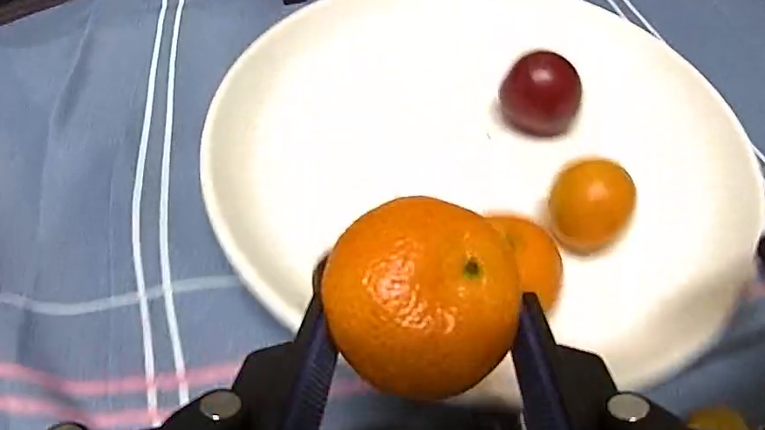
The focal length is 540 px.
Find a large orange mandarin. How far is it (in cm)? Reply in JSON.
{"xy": [422, 295], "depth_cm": 9.8}
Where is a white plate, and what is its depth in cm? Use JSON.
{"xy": [351, 85], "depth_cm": 27.4}
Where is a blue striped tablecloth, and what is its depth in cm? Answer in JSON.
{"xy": [12, 154], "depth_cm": 23.5}
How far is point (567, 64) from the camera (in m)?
0.24
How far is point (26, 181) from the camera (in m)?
0.22
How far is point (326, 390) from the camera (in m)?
0.10
